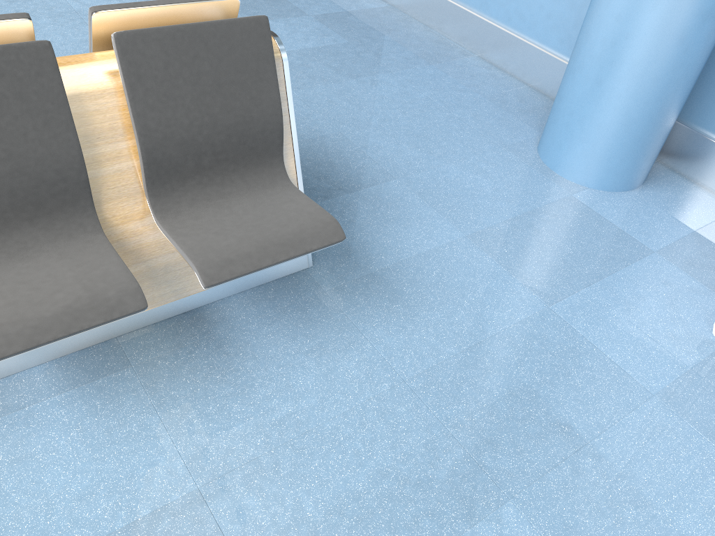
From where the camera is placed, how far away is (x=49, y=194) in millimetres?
1755

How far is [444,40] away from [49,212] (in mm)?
3404

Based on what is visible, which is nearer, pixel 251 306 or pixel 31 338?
pixel 31 338

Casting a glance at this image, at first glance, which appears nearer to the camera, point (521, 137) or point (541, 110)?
point (521, 137)

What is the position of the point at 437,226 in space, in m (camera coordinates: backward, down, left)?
(-2.75, -0.18, -0.36)

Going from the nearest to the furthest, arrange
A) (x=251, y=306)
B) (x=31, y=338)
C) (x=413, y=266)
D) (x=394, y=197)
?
(x=31, y=338) < (x=251, y=306) < (x=413, y=266) < (x=394, y=197)

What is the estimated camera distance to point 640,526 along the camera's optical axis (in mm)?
1785

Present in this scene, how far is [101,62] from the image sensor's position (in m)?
1.82

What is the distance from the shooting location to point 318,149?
3.11 m

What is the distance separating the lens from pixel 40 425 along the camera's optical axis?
1.78 meters

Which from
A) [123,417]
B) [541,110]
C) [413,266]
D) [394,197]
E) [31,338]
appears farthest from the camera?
[541,110]

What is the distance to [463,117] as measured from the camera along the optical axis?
11.7 feet

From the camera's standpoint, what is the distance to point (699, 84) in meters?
3.20

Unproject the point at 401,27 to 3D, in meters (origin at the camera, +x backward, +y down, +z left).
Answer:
(-4.53, -1.76, -0.32)

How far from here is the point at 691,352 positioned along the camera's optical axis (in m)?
2.35

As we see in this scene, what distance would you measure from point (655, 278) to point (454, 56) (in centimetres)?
227

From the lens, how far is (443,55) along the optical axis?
13.9 feet

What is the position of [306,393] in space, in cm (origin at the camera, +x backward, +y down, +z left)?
(-198, 40, 16)

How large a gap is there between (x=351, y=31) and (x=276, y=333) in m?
2.90

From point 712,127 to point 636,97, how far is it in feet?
2.25

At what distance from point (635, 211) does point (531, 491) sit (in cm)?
177

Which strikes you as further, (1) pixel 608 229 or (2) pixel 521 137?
(2) pixel 521 137

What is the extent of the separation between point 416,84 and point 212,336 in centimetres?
235
